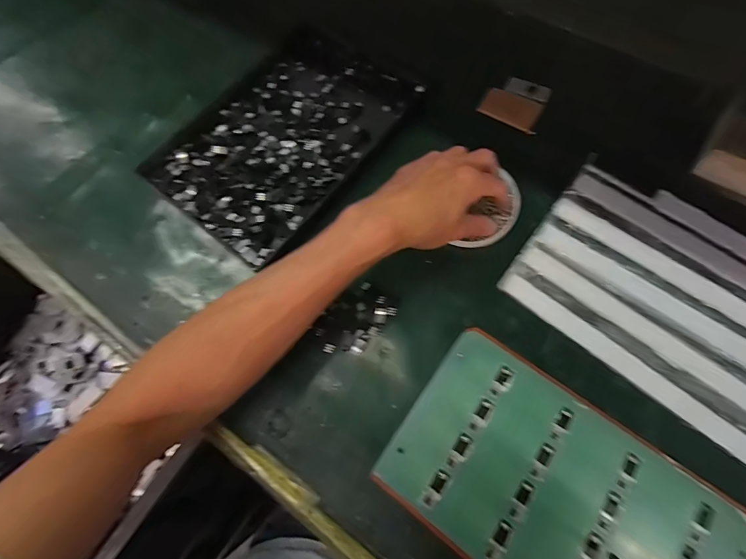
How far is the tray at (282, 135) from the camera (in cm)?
46.3
